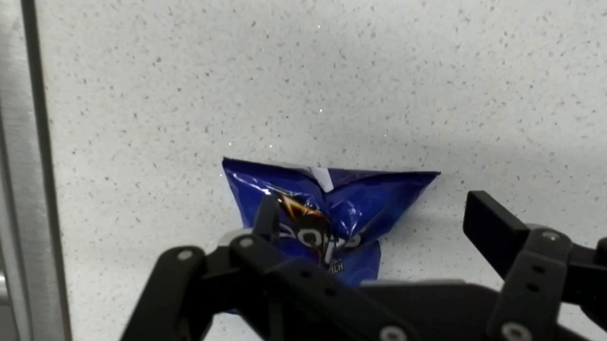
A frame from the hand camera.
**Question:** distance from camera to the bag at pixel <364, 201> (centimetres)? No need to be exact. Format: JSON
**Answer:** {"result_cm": 20}

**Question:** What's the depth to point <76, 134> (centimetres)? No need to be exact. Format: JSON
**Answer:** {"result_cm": 24}

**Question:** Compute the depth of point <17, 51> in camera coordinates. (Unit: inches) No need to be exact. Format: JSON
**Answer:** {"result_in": 8}

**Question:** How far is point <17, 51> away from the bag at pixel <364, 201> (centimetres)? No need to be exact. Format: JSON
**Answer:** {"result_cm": 23}

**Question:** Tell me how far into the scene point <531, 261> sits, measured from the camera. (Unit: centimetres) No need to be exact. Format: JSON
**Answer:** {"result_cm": 9}

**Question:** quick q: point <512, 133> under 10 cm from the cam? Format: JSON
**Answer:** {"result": false}

